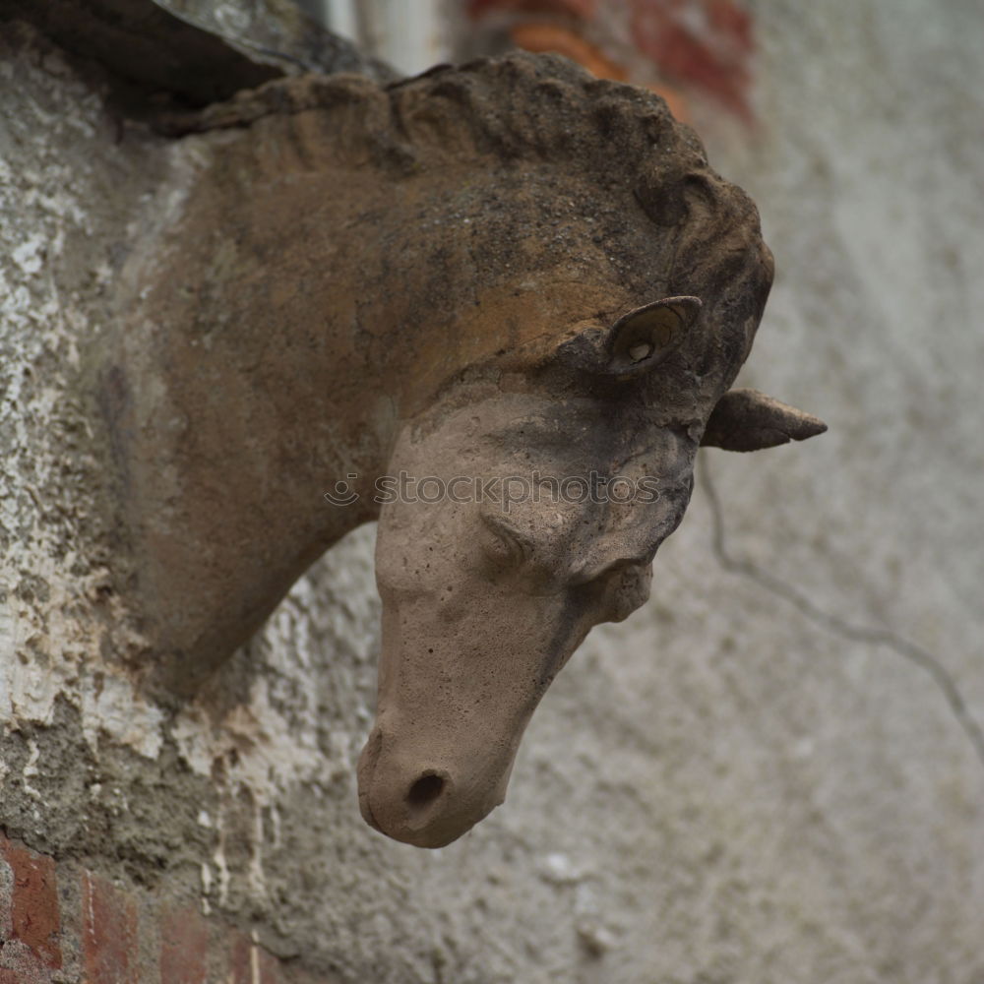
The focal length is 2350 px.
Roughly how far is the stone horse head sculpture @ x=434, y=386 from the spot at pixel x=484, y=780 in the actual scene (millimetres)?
About 244 millimetres, straight-line.
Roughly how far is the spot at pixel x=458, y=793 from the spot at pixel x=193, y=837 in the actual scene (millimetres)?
About 258 millimetres, straight-line.
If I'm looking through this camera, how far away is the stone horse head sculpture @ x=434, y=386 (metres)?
It's about 1.441 metres away.
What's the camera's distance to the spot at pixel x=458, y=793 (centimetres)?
Looks like 137.1 centimetres.
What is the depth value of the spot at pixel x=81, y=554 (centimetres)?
153.4 centimetres from the camera.
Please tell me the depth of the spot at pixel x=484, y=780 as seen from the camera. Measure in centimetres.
Roughly 137.8 centimetres from the viewpoint.
